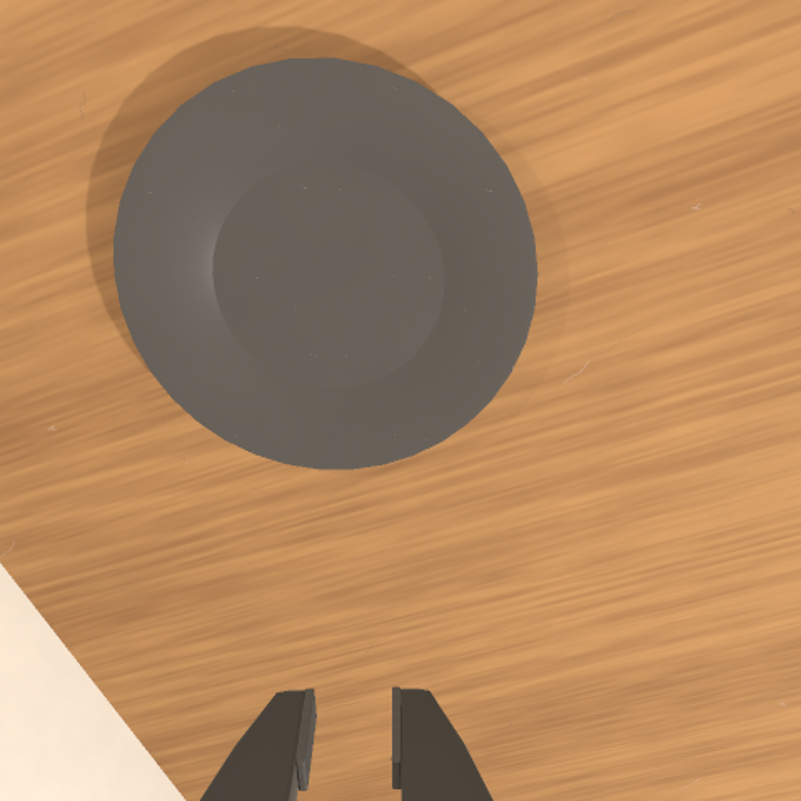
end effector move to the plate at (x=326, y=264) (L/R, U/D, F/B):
Left: 2.5 cm, up: 2.7 cm, forward: 22.7 cm.
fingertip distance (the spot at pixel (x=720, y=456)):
30.3 cm.
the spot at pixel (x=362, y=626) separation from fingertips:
31.2 cm.
